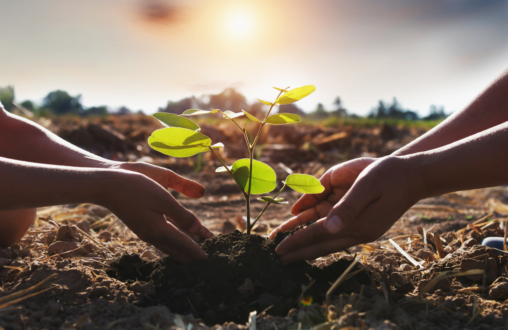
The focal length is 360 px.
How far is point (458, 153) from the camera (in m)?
0.37
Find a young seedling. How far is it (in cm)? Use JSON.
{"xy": [242, 168], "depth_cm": 43.0}
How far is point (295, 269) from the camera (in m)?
0.40
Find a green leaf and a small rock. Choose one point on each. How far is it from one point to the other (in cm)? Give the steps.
Green leaf: at (178, 141), depth ~ 40.0 cm
Small rock: at (67, 247), depth ~ 46.4 cm
Gap in the image plane ~ 20.8 cm
Depth gap = 46.4 - 40.0 = 6.4 cm
Total distance = sqrt(gap in the image plane**2 + depth gap**2) = sqrt(20.8**2 + 6.4**2) = 21.8 cm
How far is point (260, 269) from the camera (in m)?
0.39
